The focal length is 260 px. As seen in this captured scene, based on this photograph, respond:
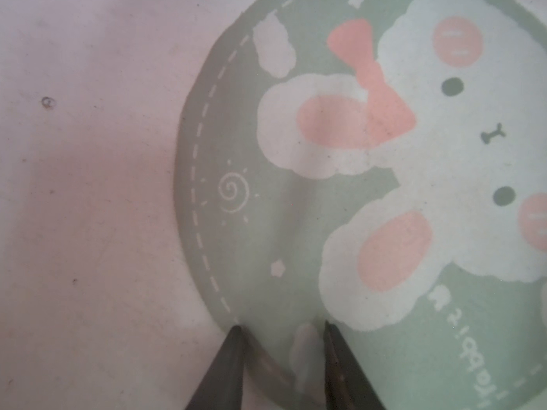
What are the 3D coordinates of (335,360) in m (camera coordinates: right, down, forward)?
(0.018, 0.043, 0.079)

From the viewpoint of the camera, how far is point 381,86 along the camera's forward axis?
0.334 feet

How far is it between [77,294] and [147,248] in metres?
0.03

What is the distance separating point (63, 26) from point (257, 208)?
0.340 feet

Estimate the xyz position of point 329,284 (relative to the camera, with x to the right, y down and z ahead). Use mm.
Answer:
(21, 27, 98)

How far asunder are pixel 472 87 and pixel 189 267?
0.13 metres

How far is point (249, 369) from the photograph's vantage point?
97mm

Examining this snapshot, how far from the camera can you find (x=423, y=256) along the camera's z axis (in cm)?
9.8

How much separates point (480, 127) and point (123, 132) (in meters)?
0.14

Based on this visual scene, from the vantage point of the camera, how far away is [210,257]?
0.326ft

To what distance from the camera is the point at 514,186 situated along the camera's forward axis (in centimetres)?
9.9

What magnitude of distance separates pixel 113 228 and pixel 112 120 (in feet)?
0.13

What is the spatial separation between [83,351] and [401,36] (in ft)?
0.55

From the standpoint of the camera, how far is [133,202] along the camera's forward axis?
0.332ft

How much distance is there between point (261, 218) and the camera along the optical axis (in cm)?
10.0

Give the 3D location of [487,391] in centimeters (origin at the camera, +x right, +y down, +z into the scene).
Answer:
(7.8, 6.4, 9.6)

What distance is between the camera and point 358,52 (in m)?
0.10

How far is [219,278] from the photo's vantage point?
0.325 ft
